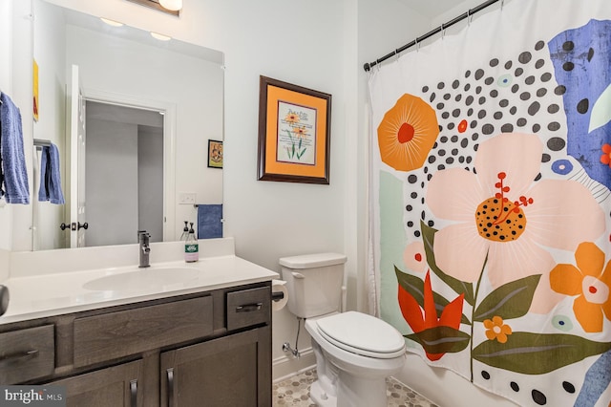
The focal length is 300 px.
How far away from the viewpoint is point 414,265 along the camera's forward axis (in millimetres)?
1796

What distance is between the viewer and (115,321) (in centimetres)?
98

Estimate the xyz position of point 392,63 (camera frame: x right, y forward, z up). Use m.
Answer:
(0.56, 1.92, 0.89)

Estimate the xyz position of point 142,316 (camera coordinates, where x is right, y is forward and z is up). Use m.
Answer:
(-0.55, 1.03, -0.38)

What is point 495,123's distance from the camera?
1.44 m

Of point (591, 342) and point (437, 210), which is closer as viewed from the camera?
point (591, 342)

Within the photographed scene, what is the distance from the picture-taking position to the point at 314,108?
2.04 metres

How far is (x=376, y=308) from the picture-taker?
2.04m

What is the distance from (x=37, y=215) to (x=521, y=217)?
209 cm

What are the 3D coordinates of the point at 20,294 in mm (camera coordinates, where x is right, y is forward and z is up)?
(-952, 1011, -305)

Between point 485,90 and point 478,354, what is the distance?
1.29 metres

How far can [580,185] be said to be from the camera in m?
1.17

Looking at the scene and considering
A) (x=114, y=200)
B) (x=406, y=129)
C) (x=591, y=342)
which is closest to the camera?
(x=591, y=342)

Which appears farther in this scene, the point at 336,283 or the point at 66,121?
the point at 336,283

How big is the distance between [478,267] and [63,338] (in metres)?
1.69

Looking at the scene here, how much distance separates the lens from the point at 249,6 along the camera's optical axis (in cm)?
179

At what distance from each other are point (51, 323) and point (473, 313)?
1.71 meters

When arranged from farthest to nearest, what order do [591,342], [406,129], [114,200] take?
[406,129]
[114,200]
[591,342]

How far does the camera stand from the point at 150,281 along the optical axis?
138 cm

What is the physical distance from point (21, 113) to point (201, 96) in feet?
2.48

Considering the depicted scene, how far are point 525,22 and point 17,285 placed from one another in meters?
2.33

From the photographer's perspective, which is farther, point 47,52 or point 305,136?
point 305,136

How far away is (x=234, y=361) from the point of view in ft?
4.00
